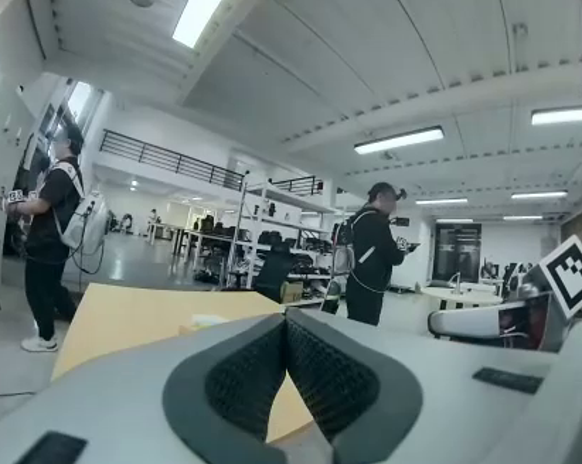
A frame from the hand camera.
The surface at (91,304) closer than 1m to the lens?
Yes
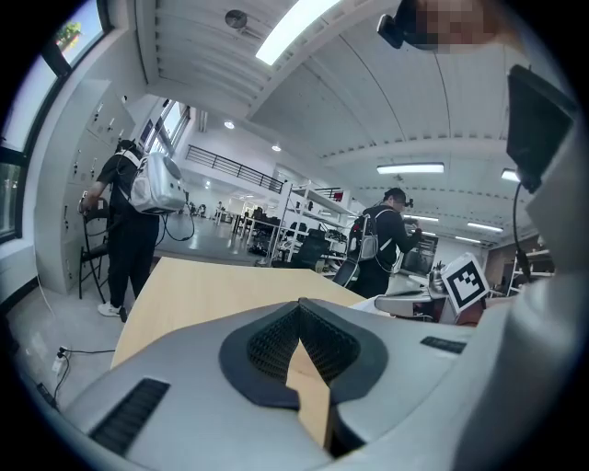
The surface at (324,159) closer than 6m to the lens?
Yes
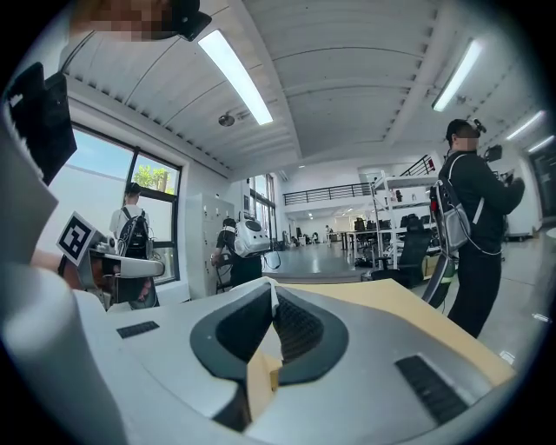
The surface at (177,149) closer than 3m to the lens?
Yes
